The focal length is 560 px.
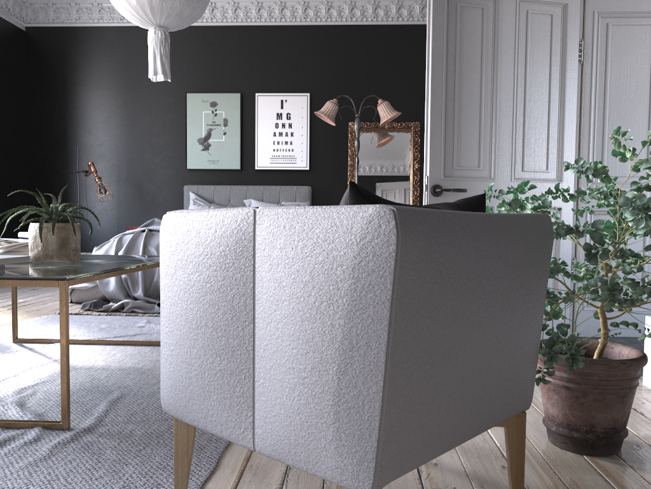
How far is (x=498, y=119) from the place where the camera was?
3640 mm

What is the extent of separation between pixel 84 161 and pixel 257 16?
3.19m

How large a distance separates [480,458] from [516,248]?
0.88 m

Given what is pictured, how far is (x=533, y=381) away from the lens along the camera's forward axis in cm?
154

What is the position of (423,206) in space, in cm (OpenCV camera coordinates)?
(25, -13, 144)

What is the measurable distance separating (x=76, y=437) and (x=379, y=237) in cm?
152

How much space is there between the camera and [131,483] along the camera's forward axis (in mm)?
1646

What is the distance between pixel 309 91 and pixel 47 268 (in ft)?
19.7

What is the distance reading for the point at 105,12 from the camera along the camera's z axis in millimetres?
7880

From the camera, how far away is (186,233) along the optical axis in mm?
1390

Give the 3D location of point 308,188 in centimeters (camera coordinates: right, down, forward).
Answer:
(-24, -93, 778)

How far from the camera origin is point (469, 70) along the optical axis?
360 cm

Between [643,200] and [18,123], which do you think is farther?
[18,123]

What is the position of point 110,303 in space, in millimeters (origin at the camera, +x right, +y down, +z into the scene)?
(-1905, 422, 5004)

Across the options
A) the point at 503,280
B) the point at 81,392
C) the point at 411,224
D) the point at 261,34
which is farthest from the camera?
the point at 261,34

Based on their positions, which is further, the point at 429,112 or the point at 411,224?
the point at 429,112

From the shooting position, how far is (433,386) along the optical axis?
44.1 inches

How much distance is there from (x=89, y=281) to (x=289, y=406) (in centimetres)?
137

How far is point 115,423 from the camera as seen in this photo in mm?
2133

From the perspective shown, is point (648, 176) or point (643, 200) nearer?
point (643, 200)

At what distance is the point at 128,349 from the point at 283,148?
497cm

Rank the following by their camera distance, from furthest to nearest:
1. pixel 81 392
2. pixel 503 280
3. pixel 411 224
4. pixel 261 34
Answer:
pixel 261 34, pixel 81 392, pixel 503 280, pixel 411 224

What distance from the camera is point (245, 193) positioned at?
7814mm
